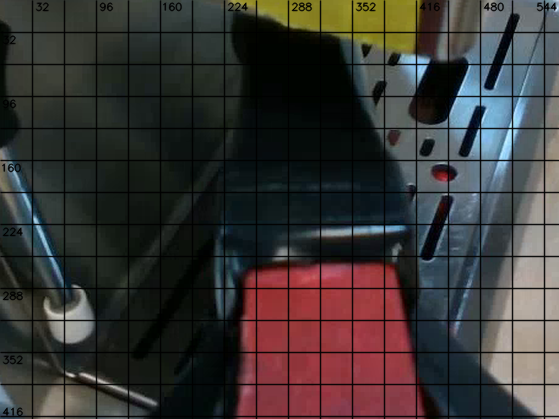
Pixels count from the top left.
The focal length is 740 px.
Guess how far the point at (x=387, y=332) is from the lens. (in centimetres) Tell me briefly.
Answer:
8.5 cm from the camera.
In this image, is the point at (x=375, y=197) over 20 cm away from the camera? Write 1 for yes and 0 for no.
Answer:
0
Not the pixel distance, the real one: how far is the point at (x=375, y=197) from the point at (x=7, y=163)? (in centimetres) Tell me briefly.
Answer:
About 11.5 cm, straight-line.
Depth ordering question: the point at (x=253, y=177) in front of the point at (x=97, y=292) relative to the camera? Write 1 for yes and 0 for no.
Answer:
1
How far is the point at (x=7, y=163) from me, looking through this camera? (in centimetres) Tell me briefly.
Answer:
17.8 cm.
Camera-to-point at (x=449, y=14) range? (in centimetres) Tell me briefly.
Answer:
About 8.7 cm.
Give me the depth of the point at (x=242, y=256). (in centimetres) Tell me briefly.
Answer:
Roughly 8.8 cm.
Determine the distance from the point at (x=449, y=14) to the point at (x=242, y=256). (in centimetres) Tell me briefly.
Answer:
3.8 cm
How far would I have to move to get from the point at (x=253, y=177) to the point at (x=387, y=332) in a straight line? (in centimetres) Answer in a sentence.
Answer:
That's roughly 2.6 cm.
